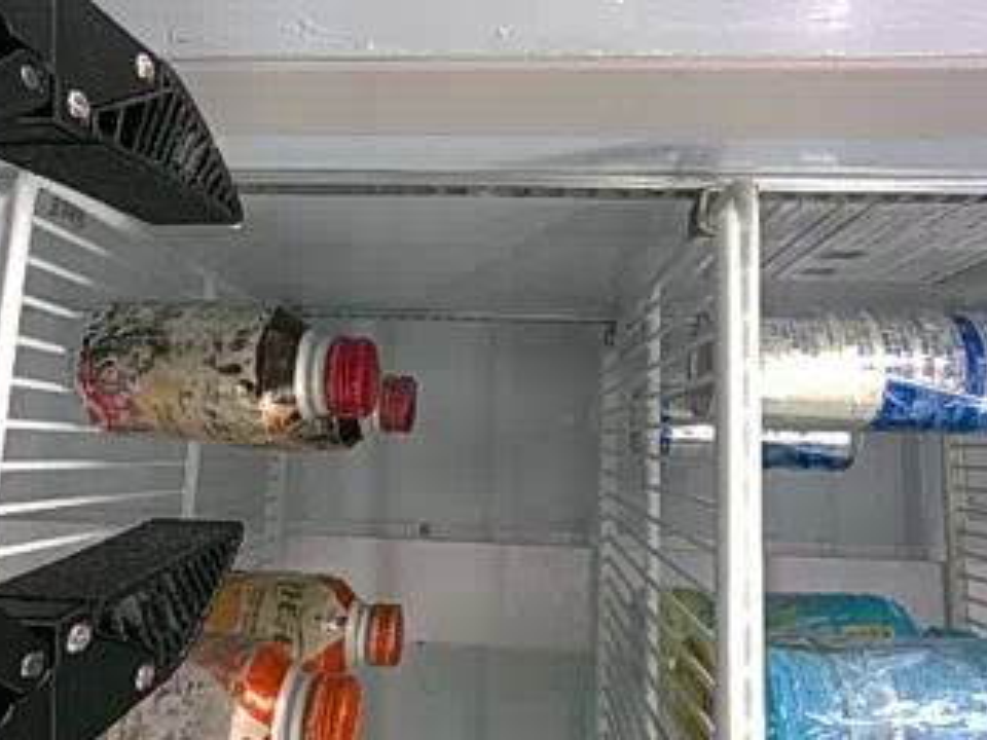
Q: If you cut the photo vertically between the red cap at (x=356, y=362) and the red-capped bottle at (x=202, y=371), would the red-capped bottle at (x=202, y=371) be on the left-hand piece?
A. yes
B. no
A: A
Q: If your gaze crosses the photo side to side and lands on the red cap at (x=356, y=362) earlier than the red-capped bottle at (x=202, y=371), which edge is it heading toward, left or right?
A. left
B. right
A: A
Q: Should the camera pan right to bring the orange-capped bottle at (x=300, y=608) to the centre of the shot?
A. yes
B. no
A: B
Q: Would shoving the orange-capped bottle at (x=300, y=608) rightward bring it closer to the middle of the picture?
A. no
B. yes
A: B
Q: Would the red-capped bottle at (x=202, y=371) fit inside a box that only just holds the red cap at (x=356, y=362)?
A. yes
B. no
A: B
